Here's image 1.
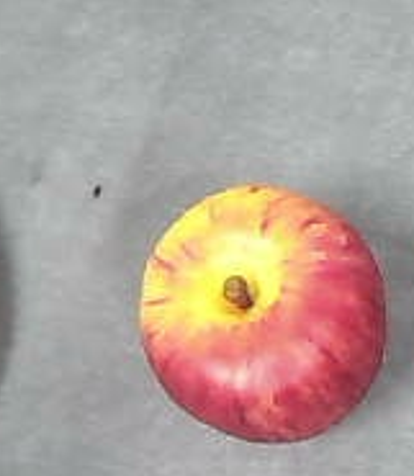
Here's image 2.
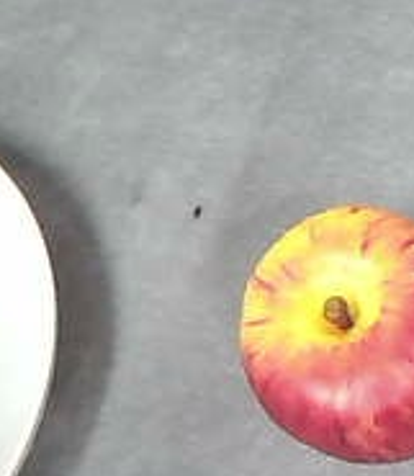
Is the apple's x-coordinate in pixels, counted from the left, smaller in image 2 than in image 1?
No.
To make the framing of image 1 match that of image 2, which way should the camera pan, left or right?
Left.
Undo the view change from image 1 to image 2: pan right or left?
Right.
